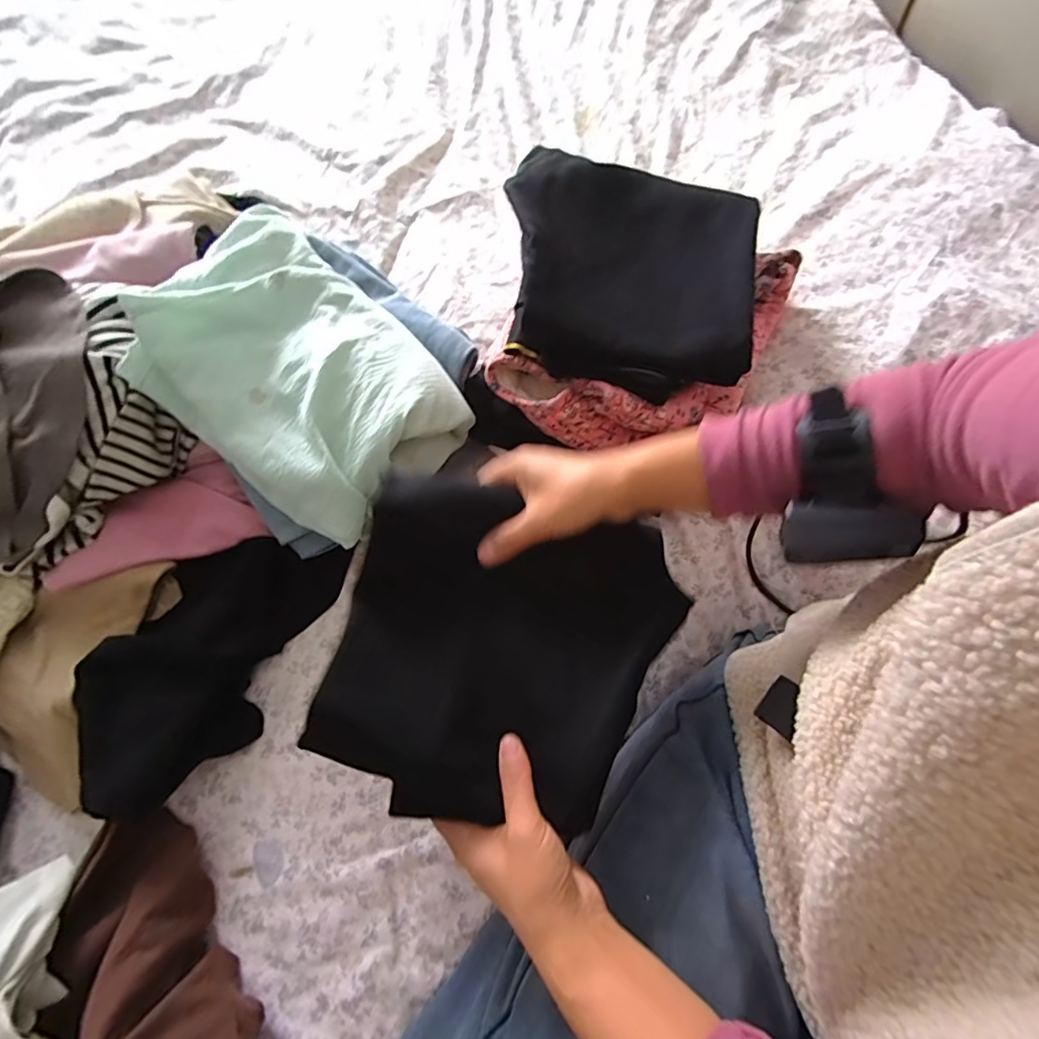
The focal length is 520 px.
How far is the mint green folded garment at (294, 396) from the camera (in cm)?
47.9
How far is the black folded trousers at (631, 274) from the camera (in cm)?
45.6
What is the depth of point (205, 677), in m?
0.451
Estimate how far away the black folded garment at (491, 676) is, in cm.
36.0
